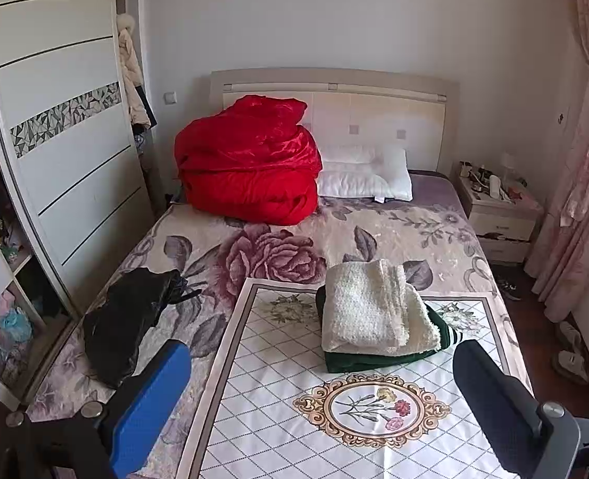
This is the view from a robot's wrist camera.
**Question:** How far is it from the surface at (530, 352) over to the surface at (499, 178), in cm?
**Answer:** 96.5cm.

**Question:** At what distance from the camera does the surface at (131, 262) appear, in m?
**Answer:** 1.134m.

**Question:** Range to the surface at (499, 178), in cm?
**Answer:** 151.0cm.

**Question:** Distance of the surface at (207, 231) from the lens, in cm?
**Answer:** 130.5cm.

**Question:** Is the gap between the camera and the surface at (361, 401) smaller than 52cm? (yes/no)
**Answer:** No.

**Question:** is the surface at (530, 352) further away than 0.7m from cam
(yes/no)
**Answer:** Yes.

